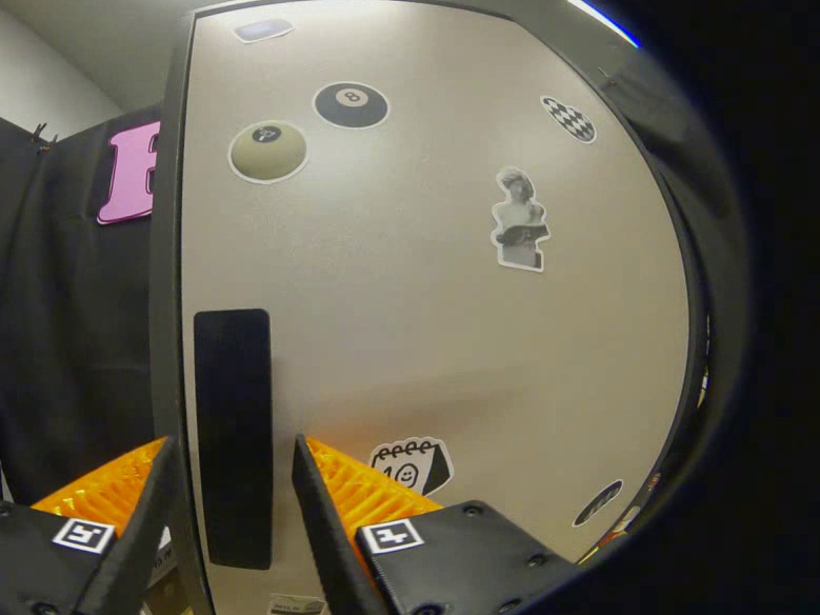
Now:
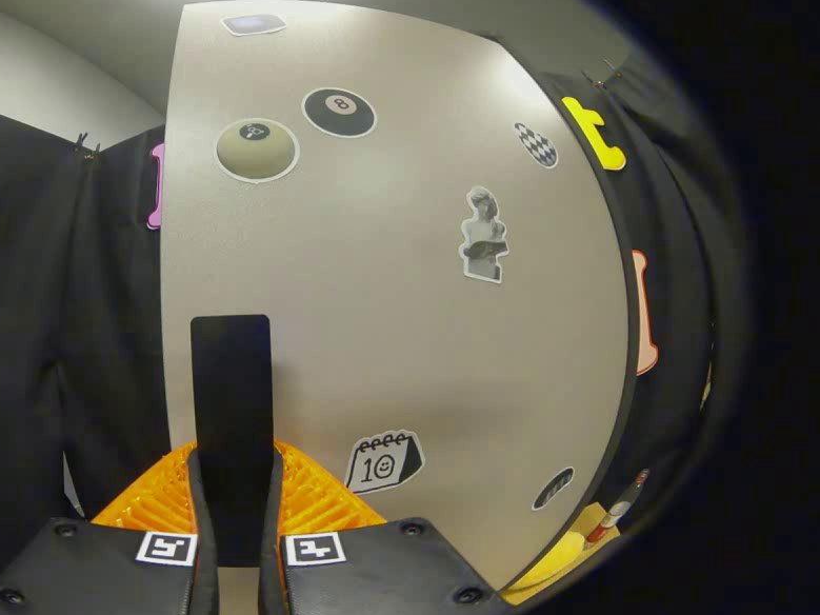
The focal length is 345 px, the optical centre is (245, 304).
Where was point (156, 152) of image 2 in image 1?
[112, 142]
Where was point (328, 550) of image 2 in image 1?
on the gripper
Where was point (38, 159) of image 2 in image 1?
out of view
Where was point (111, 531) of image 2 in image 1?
on the gripper
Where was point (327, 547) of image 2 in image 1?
on the gripper
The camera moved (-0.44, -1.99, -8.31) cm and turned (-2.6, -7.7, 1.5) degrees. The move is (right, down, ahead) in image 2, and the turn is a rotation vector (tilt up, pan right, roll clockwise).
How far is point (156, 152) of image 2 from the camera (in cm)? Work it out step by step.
In image 1: (112, 142)
Lens distortion: too large to triangulate
Depth ≈ 87.9 cm
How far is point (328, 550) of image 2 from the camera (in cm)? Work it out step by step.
In image 1: it moves with the camera, so can't triangulate
Depth ≈ 6.0 cm
